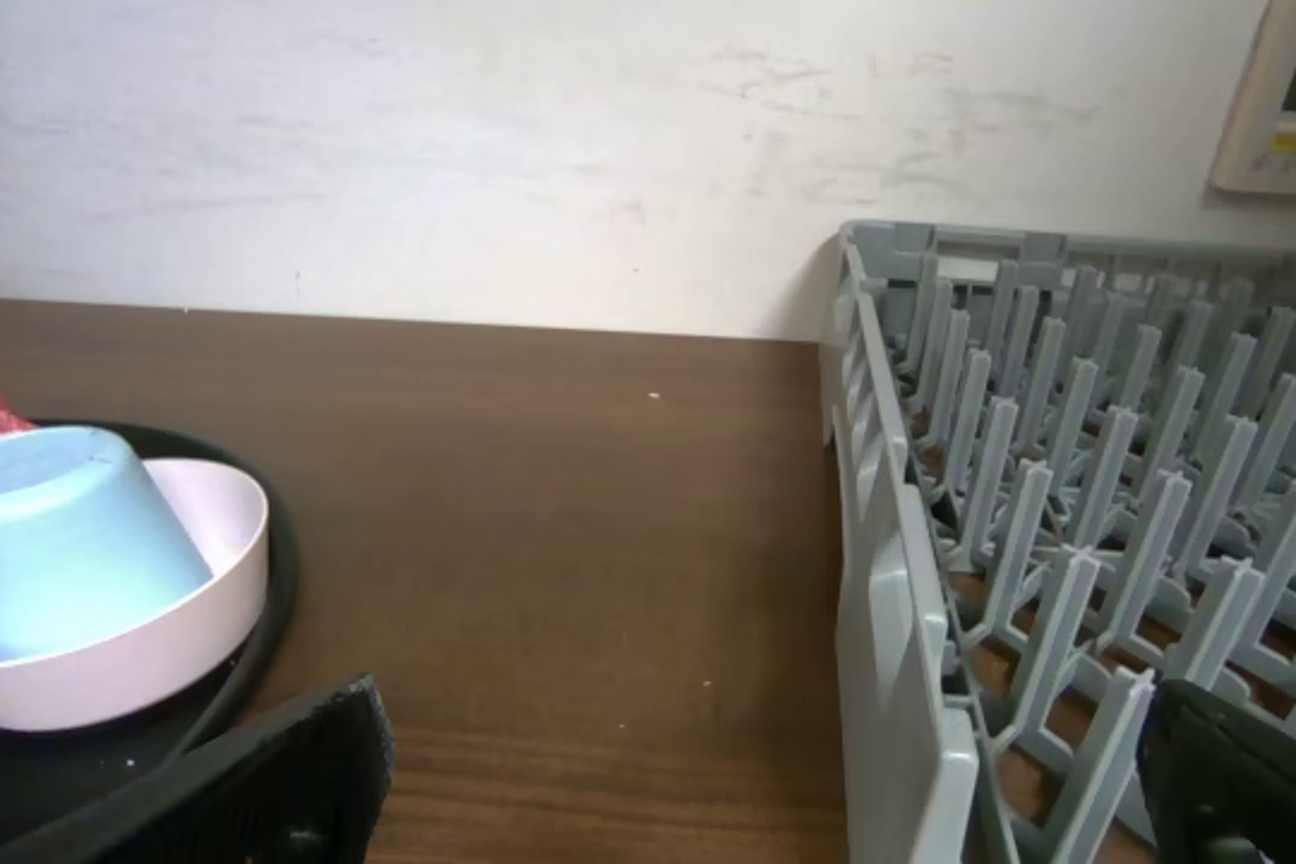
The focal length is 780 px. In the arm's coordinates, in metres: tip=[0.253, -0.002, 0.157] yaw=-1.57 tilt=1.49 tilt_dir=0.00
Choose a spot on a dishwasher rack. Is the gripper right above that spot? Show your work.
Dishwasher rack: at (1275, 452)
Spot straight below the gripper: below the picture
Error right in the picture ~ 0.275 m
Error up in the picture ~ 0.283 m
Picture right, in the arm's axes = (cos(yaw), sin(yaw)) = (cos(-1.57), sin(-1.57)) = (0.001, -1.000)
Picture up, in the arm's axes = (-sin(yaw), cos(yaw)) = (1.000, 0.001)
Move = error right * picture right + error up * picture up = 0.275 * (0.001, -1.000) + 0.283 * (1.000, 0.001) = (0.283, -0.275) m
New position = tip + move = (0.253, -0.002) + (0.283, -0.275) = (0.536, -0.277) m
Distance to move = sqrt(0.283**2 + (-0.275)**2) = 0.395 m
Lined up (within 0.02 m)? 0.395 >= 0.02, so no
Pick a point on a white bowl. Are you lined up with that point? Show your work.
White bowl: at (75, 687)
Spot straight below the gripper: below the picture
Error right in the picture ~ -0.224 m
Error up in the picture ~ 0.116 m
Picture right, in the arm's axes = (cos(yaw), sin(yaw)) = (cos(-1.57), sin(-1.57)) = (0.001, -1.000)
Picture up, in the arm's axes = (-sin(yaw), cos(yaw)) = (1.000, 0.001)
Move = error right * picture right + error up * picture up = -0.224 * (0.001, -1.000) + 0.116 * (1.000, 0.001) = (0.116, 0.224) m
New position = tip + move = (0.253, -0.002) + (0.116, 0.224) = (0.369, 0.222) m
Distance to move = sqrt(0.116**2 + 0.224**2) = 0.252 m
Lined up (within 0.02 m)? 0.252 >= 0.02, so no
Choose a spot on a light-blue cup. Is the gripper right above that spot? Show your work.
Light-blue cup: at (97, 560)
Spot straight below the gripper: below the picture
Error right in the picture ~ -0.222 m
Error up in the picture ~ 0.140 m
Picture right, in the arm's axes = (cos(yaw), sin(yaw)) = (cos(-1.57), sin(-1.57)) = (0.001, -1.000)
Picture up, in the arm's axes = (-sin(yaw), cos(yaw)) = (1.000, 0.001)
Move = error right * picture right + error up * picture up = -0.222 * (0.001, -1.000) + 0.140 * (1.000, 0.001) = (0.140, 0.222) m
New position = tip + move = (0.253, -0.002) + (0.140, 0.222) = (0.393, 0.220) m
Distance to move = sqrt(0.140**2 + 0.222**2) = 0.262 m
Lined up (within 0.02 m)? 0.262 >= 0.02, so no
